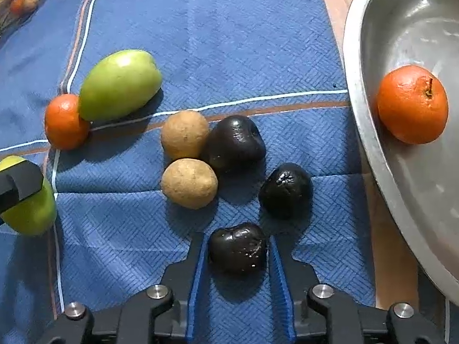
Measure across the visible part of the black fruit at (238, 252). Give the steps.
True size ≈ 2.3 cm
Endpoints: (232, 226), (244, 275)
Apparent size = √((244 - 232)² + (275 - 226)²) = 50 px
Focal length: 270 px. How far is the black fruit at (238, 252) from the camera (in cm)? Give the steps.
Depth = focal length × true size / apparent size = 270 × 2.3 / 50 = 12.4 cm
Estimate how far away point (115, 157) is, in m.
0.153
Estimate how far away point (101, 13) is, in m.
0.187
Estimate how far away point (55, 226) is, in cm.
15.2
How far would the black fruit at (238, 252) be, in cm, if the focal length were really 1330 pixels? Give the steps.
Depth = focal length × true size / apparent size = 1330 × 2.3 / 50 = 61.2 cm
